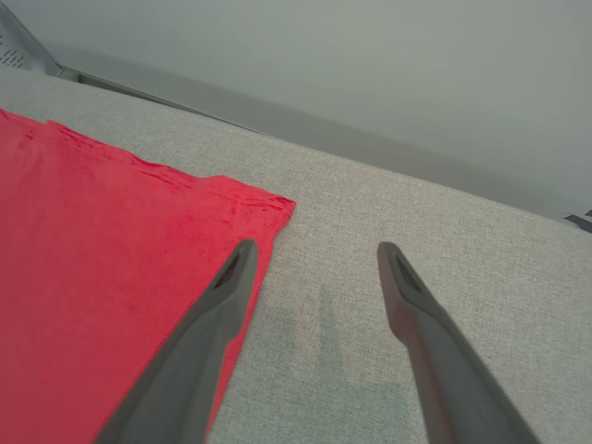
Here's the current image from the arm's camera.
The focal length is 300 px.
| camera-to-point at (x=265, y=204) distance (centimeters) | 26.6 |
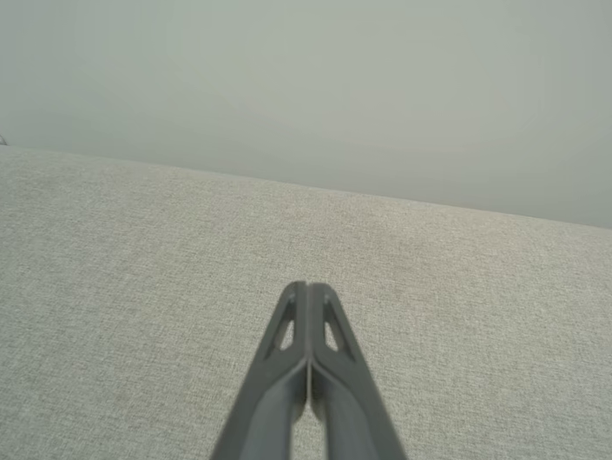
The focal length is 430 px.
| camera-to-point at (x=271, y=89) distance (centimeters) | 61.9 |
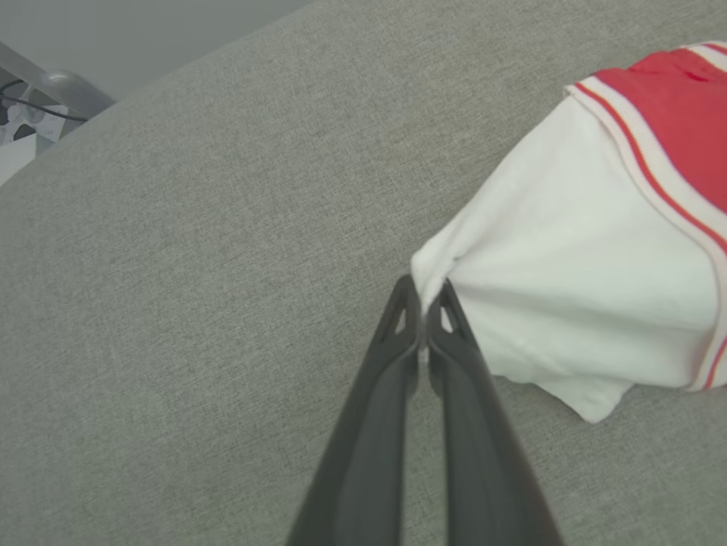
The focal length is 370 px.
| camera-to-point at (x=252, y=33) distance (centimeters) | 25.3 |
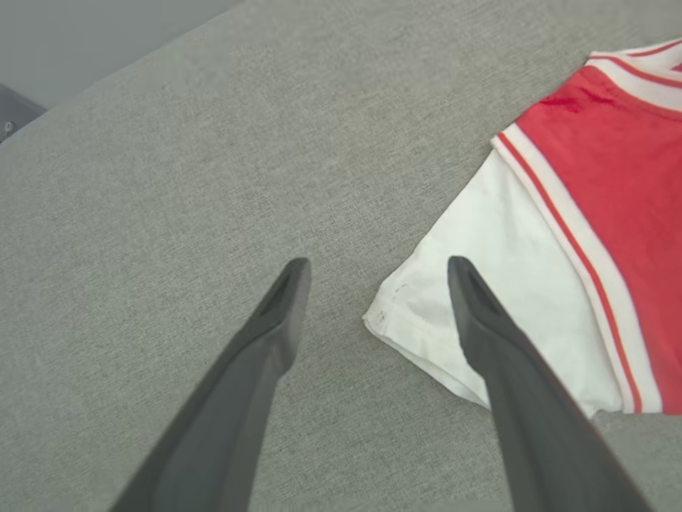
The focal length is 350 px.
| camera-to-point at (x=418, y=146) distance (centimeters) | 19.8 |
